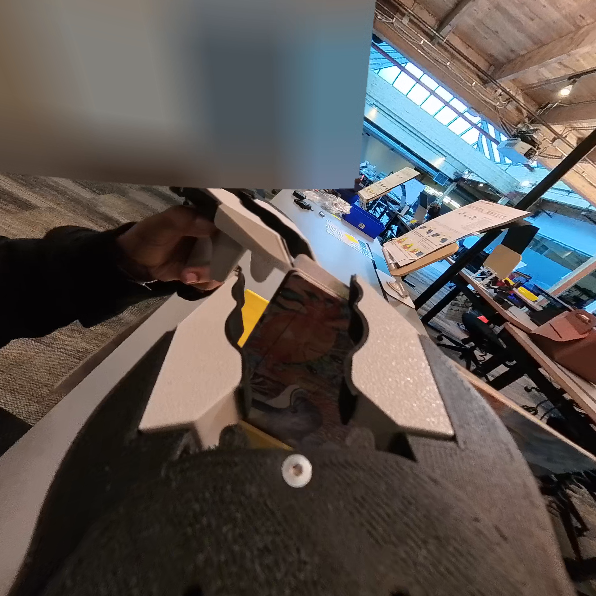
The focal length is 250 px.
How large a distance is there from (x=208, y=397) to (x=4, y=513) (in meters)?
0.303

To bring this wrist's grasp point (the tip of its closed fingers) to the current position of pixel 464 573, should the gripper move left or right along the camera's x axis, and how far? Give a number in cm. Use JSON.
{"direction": "right", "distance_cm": 2.5}

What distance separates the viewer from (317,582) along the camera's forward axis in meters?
0.038

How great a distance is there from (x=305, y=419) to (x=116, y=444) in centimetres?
16.3

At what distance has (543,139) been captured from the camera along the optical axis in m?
4.754

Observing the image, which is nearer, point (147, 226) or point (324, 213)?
point (147, 226)

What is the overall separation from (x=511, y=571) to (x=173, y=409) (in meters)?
0.072

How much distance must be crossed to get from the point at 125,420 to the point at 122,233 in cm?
23.6

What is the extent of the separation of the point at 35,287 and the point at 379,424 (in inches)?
14.13

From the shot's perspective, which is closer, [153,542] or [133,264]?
[153,542]

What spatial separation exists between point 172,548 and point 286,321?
12.2 cm

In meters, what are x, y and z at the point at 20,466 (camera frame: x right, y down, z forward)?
(-0.256, 0.156, 0.231)

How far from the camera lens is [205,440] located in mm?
65

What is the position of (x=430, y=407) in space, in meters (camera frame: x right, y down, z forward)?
(0.035, 0.029, 0.066)

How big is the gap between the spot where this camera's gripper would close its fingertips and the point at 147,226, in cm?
14.3

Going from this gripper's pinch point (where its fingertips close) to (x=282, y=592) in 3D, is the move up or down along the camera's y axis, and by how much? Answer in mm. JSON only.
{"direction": "down", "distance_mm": 58}

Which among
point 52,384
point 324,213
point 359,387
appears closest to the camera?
point 359,387

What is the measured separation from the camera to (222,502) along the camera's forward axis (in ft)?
0.150

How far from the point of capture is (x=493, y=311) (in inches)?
79.83

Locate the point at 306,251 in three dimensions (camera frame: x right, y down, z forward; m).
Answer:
(0.006, -0.032, 0.176)

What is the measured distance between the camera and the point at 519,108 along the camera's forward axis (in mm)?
4700

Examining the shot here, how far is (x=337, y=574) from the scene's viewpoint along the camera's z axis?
3.8 cm

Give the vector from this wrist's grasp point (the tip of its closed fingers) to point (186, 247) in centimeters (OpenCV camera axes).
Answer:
(-10.0, -3.1, 7.3)

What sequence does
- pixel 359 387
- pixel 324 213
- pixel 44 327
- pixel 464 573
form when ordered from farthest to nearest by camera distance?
pixel 324 213 > pixel 44 327 > pixel 359 387 > pixel 464 573

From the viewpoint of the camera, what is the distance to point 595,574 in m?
1.187

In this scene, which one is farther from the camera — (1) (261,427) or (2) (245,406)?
(1) (261,427)

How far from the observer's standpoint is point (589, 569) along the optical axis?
1204 mm
